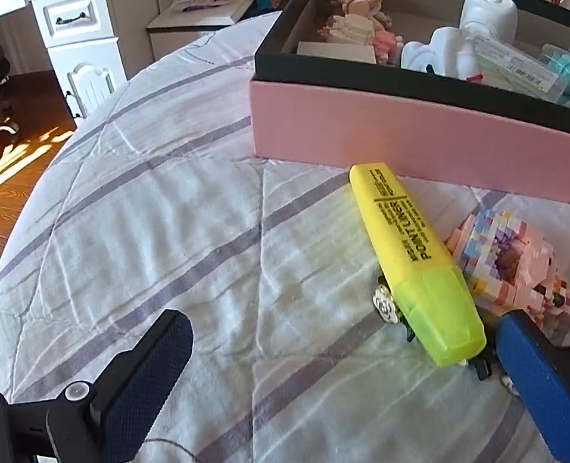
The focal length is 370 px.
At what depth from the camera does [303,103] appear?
158 mm

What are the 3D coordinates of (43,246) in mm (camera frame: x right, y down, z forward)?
(-122, 9, 155)

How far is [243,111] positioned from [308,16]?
89 millimetres

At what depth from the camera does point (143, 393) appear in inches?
3.25

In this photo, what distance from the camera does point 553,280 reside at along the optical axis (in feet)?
0.385

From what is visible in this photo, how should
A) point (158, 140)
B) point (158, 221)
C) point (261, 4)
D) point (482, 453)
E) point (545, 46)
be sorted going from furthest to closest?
point (261, 4), point (545, 46), point (158, 140), point (158, 221), point (482, 453)

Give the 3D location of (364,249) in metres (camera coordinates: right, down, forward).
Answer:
(0.034, 0.008, 0.153)

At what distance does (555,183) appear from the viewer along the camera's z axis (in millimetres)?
157

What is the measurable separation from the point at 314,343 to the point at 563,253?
13.3 centimetres

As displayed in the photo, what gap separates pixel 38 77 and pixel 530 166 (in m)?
2.327

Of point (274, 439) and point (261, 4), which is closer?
point (274, 439)

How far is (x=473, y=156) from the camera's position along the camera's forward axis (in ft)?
0.521

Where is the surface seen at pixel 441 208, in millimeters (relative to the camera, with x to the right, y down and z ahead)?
(75, -10, 165)

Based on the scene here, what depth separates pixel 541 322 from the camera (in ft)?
0.375

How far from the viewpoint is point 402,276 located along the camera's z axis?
11.9 cm

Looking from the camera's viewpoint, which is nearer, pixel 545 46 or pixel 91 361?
pixel 91 361

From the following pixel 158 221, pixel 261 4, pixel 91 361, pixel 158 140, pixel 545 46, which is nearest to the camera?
pixel 91 361

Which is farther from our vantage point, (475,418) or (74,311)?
(74,311)

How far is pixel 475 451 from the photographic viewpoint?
10.0 cm

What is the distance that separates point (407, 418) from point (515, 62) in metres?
0.225

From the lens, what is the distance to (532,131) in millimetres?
138

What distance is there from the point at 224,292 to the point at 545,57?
28.7 centimetres

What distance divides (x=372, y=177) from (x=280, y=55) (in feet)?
0.222
